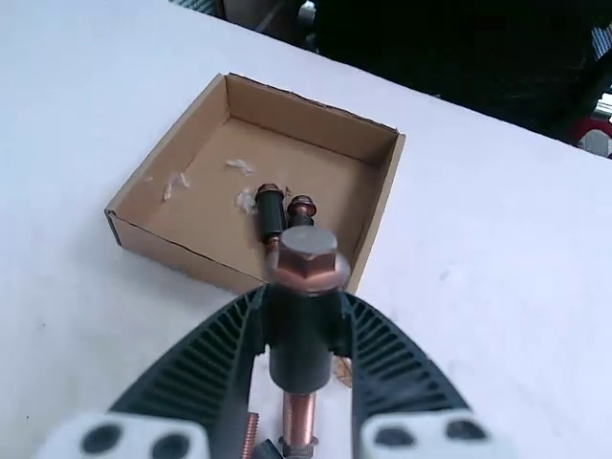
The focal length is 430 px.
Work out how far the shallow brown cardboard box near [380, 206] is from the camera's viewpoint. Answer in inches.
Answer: 11.2 in
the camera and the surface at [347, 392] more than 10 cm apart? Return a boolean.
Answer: true
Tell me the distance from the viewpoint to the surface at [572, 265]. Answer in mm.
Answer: 338 mm
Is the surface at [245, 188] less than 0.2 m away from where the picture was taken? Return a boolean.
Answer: false
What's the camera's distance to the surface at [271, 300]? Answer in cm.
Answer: 11.2 cm
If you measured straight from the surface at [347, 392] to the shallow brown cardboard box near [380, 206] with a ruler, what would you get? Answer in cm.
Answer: 11.8 cm
